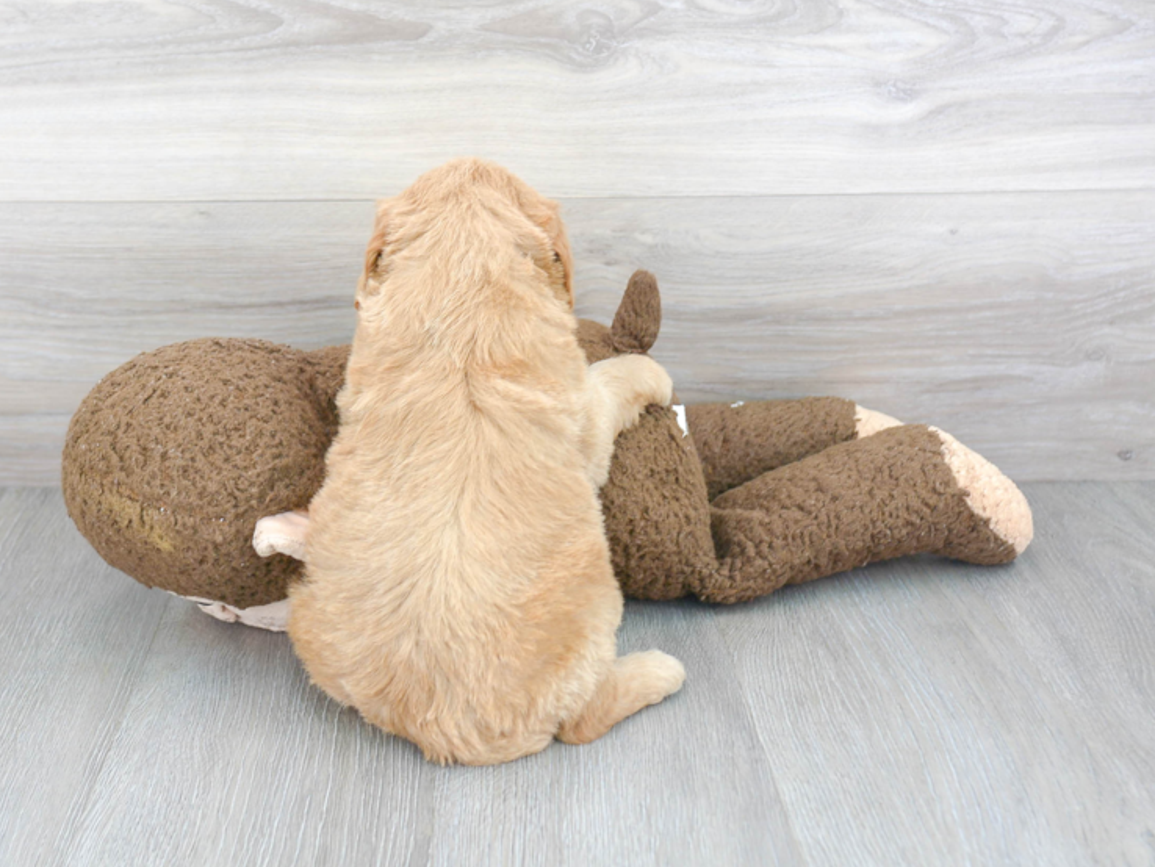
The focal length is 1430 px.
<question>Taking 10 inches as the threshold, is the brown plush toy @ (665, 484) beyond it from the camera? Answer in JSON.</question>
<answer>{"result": true}</answer>
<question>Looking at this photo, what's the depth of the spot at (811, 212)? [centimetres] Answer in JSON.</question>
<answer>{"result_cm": 77.9}</answer>
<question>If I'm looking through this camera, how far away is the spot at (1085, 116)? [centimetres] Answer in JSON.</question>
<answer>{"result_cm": 76.6}</answer>
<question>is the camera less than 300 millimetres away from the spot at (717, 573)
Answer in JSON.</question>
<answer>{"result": false}</answer>
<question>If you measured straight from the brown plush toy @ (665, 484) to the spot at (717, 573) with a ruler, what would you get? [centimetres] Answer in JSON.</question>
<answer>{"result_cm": 5.3}</answer>
